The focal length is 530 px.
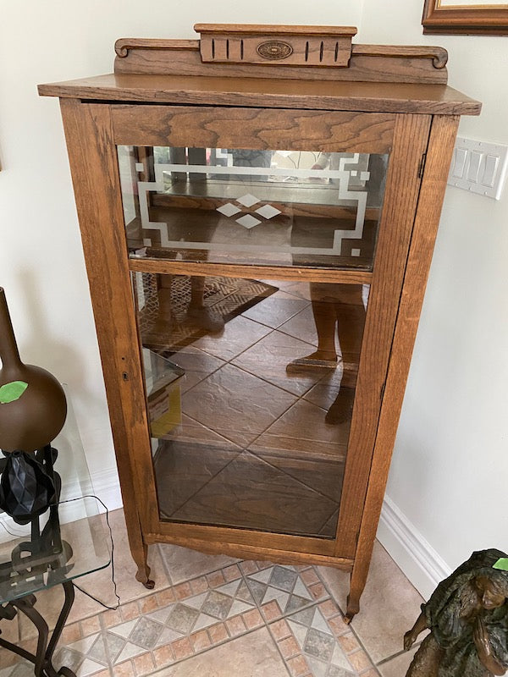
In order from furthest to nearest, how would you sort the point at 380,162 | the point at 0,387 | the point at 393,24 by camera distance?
the point at 393,24 > the point at 0,387 > the point at 380,162

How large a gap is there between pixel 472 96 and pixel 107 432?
49.2 inches

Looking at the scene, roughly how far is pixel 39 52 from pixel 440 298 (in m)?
1.01

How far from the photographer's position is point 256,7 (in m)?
1.15

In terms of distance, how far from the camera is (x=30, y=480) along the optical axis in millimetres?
1066

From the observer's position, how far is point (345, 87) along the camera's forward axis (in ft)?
2.83

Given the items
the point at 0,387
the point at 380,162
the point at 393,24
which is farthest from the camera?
the point at 393,24

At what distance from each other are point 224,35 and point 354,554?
1.11 m

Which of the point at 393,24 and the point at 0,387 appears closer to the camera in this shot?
the point at 0,387

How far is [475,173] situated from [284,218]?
1.40ft

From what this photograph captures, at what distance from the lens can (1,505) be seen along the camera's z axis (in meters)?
1.07

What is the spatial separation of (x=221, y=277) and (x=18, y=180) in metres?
0.56

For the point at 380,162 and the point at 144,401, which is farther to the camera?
the point at 144,401

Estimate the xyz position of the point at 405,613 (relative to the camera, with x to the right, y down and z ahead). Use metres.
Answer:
(0.39, 0.72, 1.37)

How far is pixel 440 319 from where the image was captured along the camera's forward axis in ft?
4.00

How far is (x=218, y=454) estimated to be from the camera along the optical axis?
125 cm

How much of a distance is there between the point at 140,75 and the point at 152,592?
4.11ft

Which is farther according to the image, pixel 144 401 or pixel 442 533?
pixel 442 533

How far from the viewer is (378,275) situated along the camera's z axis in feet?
2.88

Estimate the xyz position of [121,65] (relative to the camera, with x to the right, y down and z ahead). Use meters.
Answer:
(-0.25, -0.52, 1.00)

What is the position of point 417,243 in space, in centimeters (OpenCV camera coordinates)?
(26, -15, 84)

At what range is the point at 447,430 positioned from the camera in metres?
1.25

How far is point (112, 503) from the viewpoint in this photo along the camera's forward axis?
5.42 feet
